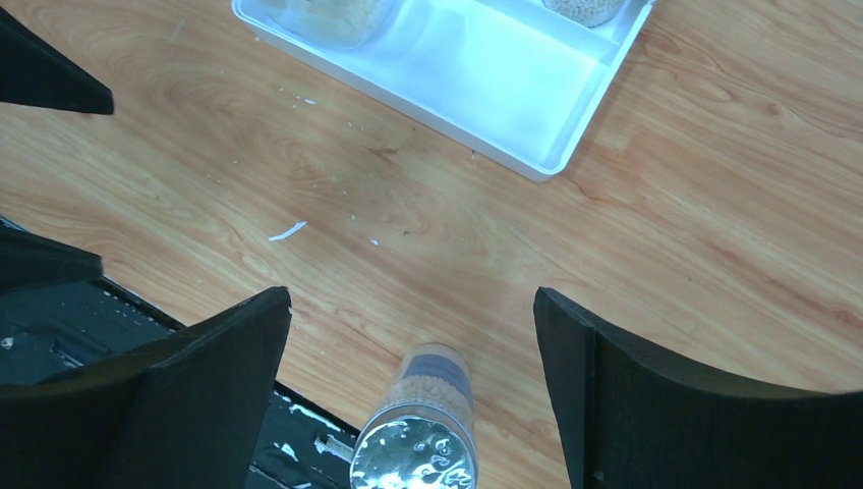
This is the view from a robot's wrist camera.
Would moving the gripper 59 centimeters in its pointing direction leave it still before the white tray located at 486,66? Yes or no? No.
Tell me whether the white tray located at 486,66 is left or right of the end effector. right
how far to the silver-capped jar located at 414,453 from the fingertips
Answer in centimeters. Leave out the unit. 8.6
